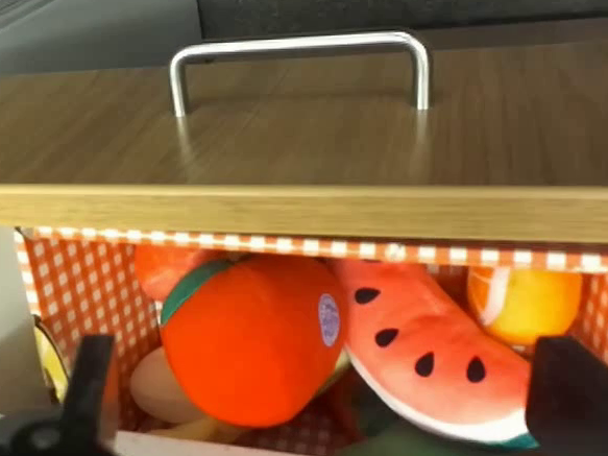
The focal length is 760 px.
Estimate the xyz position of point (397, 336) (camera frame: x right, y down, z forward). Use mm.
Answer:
(38, 45, 324)

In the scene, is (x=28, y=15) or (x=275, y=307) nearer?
(x=275, y=307)

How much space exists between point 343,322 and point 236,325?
0.160 feet

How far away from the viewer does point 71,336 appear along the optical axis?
0.359 metres

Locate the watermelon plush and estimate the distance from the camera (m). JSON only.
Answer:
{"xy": [432, 356], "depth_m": 0.317}

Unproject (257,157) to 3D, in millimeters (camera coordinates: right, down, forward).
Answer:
(-17, -26, 281)

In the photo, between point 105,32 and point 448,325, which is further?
point 105,32

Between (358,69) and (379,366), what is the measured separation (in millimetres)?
134

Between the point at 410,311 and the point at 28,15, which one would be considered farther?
the point at 28,15

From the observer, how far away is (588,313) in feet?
1.124

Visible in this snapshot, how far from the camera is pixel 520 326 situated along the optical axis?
1.079ft

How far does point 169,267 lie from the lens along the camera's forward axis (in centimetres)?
35.5

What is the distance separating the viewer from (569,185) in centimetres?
24.3

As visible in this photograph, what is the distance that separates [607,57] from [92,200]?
21.6 centimetres

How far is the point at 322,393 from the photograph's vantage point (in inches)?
14.22

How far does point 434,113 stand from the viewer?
30.3 centimetres

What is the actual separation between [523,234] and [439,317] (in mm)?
93

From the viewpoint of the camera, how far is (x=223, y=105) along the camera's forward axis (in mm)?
334
